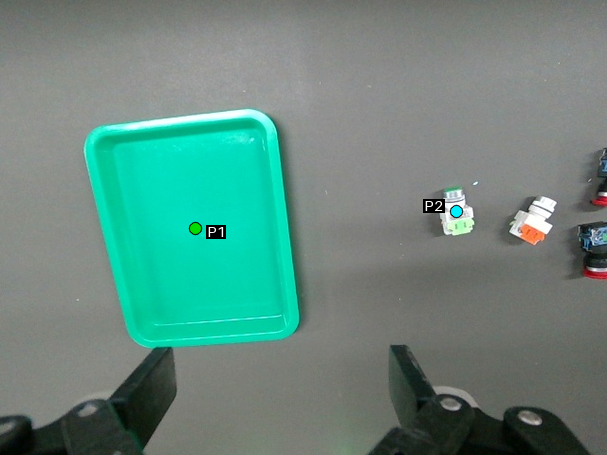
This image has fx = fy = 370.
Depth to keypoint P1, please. 21.2 inches
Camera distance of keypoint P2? 19.4 inches
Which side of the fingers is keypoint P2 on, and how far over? 8.3 inches to the right
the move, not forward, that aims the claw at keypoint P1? 6.1 inches to the left, 1.4 inches up
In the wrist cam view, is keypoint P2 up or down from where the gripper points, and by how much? 2.3 inches up
